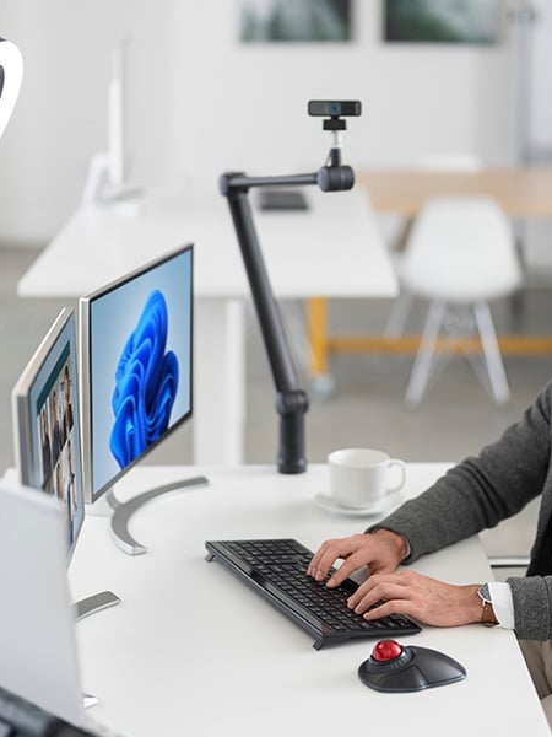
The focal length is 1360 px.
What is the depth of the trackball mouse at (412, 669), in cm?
163.3
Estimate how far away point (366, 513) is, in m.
2.189
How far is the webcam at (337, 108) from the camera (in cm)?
213.1
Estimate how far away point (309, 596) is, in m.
1.853
